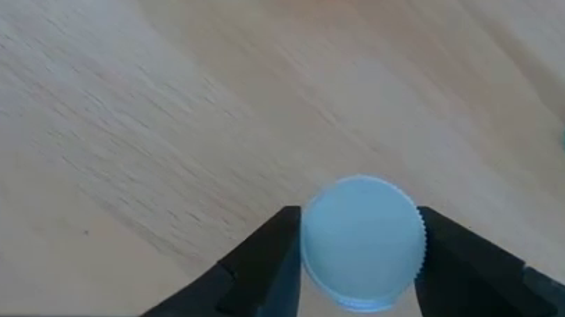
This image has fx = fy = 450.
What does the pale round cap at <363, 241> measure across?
2.7 cm
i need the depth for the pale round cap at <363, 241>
9.4 cm
